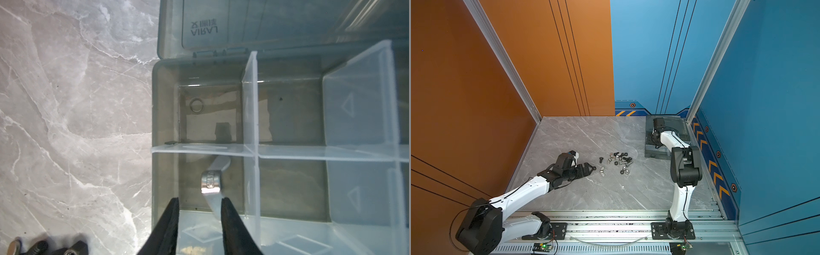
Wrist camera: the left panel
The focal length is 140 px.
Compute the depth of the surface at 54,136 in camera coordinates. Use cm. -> That's 19 cm.
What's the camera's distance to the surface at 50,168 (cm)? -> Approximately 18 cm.
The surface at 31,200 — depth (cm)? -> That's 19 cm.
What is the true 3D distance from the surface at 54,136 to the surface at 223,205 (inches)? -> It's about 9 in.
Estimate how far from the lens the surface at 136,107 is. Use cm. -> 17 cm.
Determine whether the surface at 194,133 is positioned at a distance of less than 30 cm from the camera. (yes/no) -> yes
